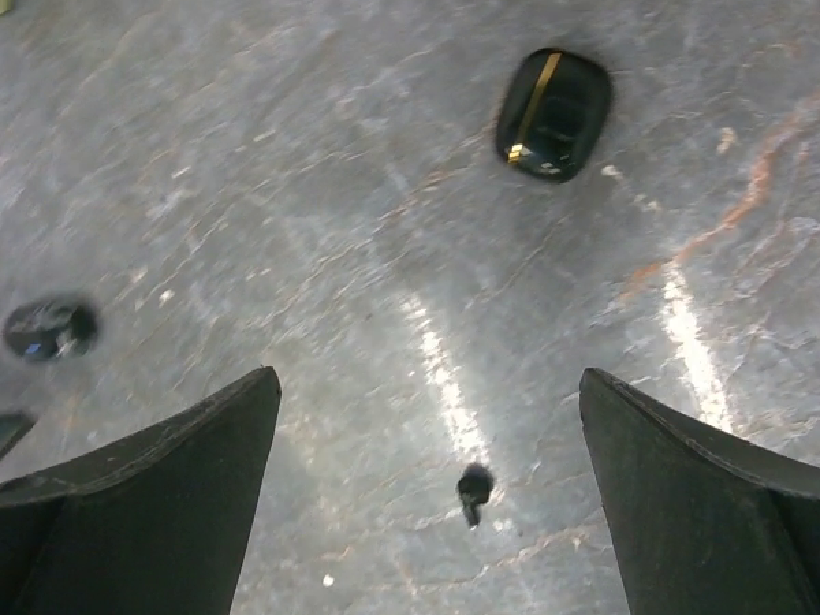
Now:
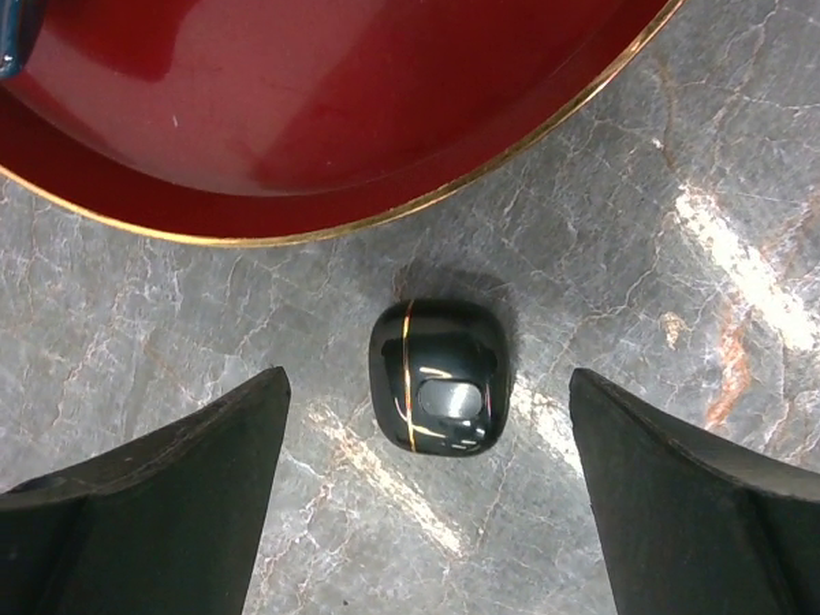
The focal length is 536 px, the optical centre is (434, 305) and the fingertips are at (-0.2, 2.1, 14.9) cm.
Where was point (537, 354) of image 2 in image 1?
[624, 133]
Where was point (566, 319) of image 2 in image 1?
[655, 111]
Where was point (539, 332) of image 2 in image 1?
[632, 116]
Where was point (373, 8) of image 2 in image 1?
out of view
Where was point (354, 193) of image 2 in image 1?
out of view
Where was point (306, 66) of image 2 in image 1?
out of view
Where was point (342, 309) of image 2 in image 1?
[496, 55]
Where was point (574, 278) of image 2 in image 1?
[674, 81]
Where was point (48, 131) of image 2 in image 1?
out of view
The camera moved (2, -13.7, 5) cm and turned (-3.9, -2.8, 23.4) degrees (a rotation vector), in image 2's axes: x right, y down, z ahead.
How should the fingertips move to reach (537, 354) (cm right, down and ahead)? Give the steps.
Match in image 1: (624, 133)
Lens distortion: small
Without the rotation = (624, 133) rotated by (3.9, 2.8, -23.4) degrees = (563, 19)
Disparity in y = 19 - 354 = -335 px
Pixels from centre = 19 - 305 = -286 px
Depth = (focal length * move down - pixels from centre * move ahead) / disparity = (536 * (-13.7) - (-286) * 5) / (-335) = (-7343.2 - (-1430)) / (-335) = -5913.2 / (-335) = 17.7 cm
Right of the camera = (x - centre x) * depth / focal length = (537 - 434) * 17.7 / 536 = 3.4 cm
Down from the camera = (y - centre y) * depth / focal length = (354 - 305) * 17.7 / 536 = 1.6 cm
From the fingertips = (right, down, depth) - fingertips = (3.4, 1.6, 17.7) - (-0.2, 2.1, 14.9) = (3.6, -0.5, 2.8) cm
Between the fingers? no
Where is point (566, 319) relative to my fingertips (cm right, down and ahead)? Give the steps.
Match in image 1: (655, 111)
Lens distortion: small
Without the rotation = (655, 111) rotated by (3.9, 2.8, -23.4) degrees = (585, -16)
Disparity in y = -16 - 319 = -335 px
Pixels from centre = -16 - 305 = -321 px
Depth = (focal length * move down - pixels from centre * move ahead) / disparity = (536 * (-13.7) - (-321) * 5) / (-335) = (-7343.2 - (-1605)) / (-335) = -5738.2 / (-335) = 17.1 cm
Right of the camera = (x - centre x) * depth / focal length = (566 - 434) * 17.1 / 536 = 4.2 cm
Down from the camera = (y - centre y) * depth / focal length = (319 - 305) * 17.1 / 536 = 0.4 cm
From the fingertips = (right, down, depth) - fingertips = (4.2, 0.4, 17.1) - (-0.2, 2.1, 14.9) = (4.4, -1.7, 2.2) cm
Between the fingers? no
